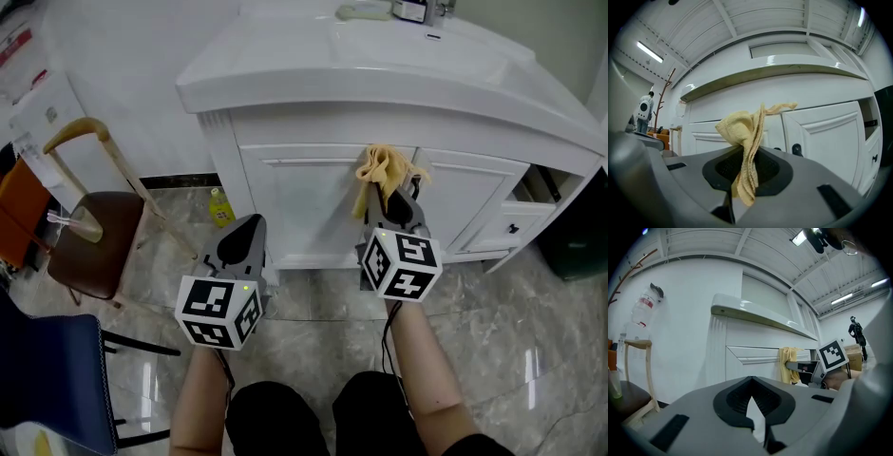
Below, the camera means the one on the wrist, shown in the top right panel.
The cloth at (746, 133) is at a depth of ten centimetres.
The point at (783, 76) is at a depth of fourteen centimetres.
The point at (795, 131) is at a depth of eleven centimetres.
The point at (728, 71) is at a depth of fifteen centimetres.
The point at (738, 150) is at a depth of nine centimetres.
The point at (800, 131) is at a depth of eleven centimetres.
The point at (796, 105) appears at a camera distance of twelve centimetres.
